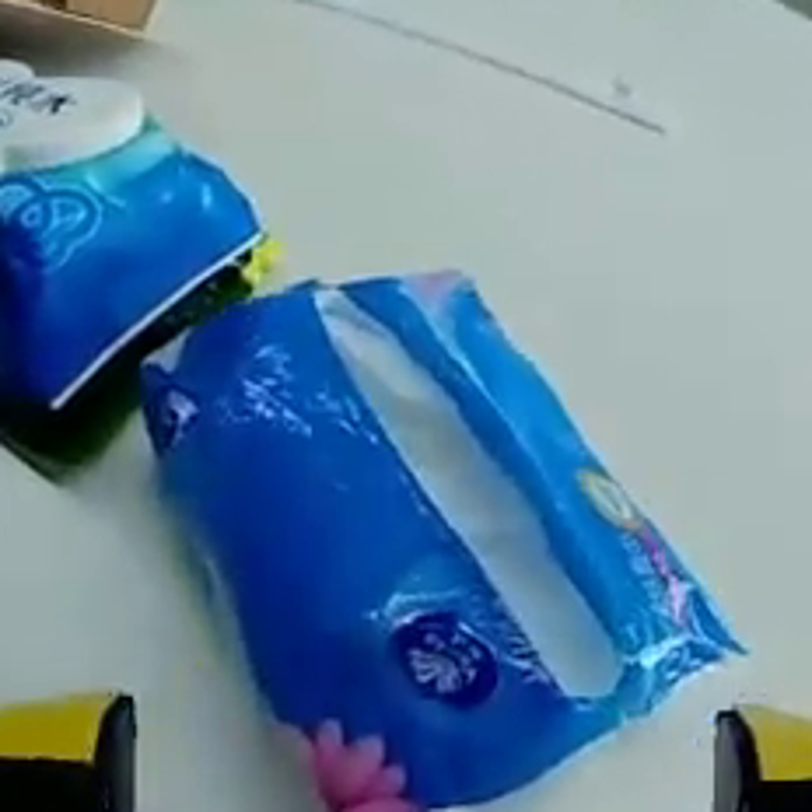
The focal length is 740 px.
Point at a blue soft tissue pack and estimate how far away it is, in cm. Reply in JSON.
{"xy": [446, 547], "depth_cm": 13.1}
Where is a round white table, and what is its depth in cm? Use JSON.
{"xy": [743, 271], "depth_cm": 32.5}
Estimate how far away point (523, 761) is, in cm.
11.0
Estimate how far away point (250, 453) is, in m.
0.148
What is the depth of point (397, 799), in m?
0.111
